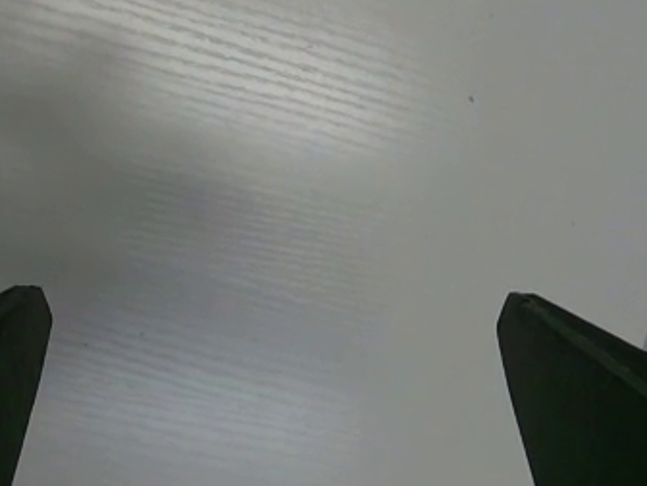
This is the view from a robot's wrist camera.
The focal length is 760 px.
- What's the as-the-crow-flies distance from the spot at pixel x=432, y=186 to the spot at pixel x=432, y=35? (Unit: centimeters) Digits only.
= 5.7
- How far away from the viewer does the spot at pixel x=597, y=253 sit? (Unit: centimeters) Digits only.
= 32.3
- How distant is the spot at pixel x=411, y=446 from the spot at pixel x=285, y=10? (Unit: centimeters) Digits only.
= 18.1
- Please estimate how far the spot at pixel x=472, y=105 lies from the spot at pixel x=45, y=282. (Unit: centimeters) Digits only.
= 17.0
- how much further is the spot at pixel x=411, y=446 than the spot at pixel x=285, y=10 from the cam
(Unit: centimeters) Digits only.
= 5.7
- Could you check if the spot at pixel x=472, y=105 is closer to the camera than 13 cm? True or false?
= false
